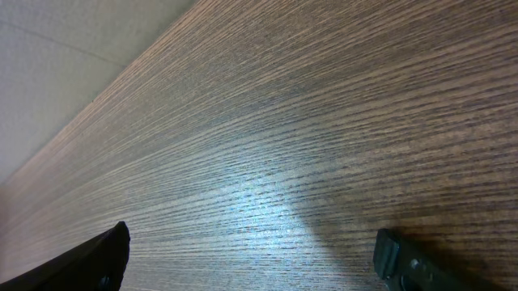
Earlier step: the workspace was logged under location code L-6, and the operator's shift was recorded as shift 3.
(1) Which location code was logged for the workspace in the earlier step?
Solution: L-6
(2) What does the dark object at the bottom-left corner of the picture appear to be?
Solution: A gripper finger
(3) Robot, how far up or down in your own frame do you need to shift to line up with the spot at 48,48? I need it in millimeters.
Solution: Up: 53 mm.
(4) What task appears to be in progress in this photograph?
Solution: No specific task is evident, as the gripper is simply positioned near a bare surface.
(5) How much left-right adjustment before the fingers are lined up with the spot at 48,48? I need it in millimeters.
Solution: Left: 182 mm.
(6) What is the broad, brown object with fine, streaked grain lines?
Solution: A wood-grain surface
